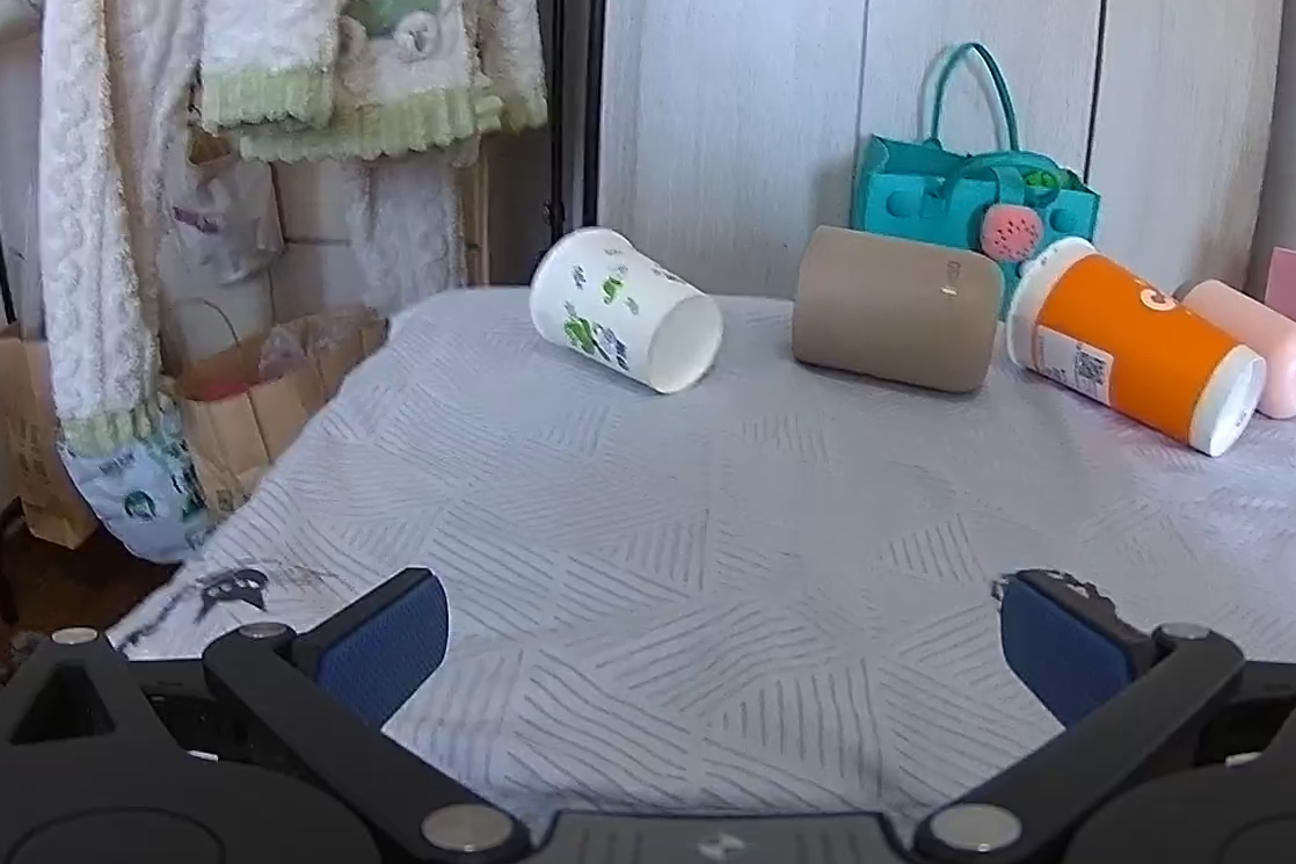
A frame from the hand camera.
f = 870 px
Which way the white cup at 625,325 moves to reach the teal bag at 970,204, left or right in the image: right.
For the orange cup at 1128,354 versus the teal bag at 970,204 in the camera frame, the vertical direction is down.
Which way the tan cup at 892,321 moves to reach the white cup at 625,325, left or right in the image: left.
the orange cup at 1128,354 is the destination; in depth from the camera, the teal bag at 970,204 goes closer
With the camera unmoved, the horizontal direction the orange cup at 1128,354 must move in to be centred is left.
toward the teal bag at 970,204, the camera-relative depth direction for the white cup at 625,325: farther
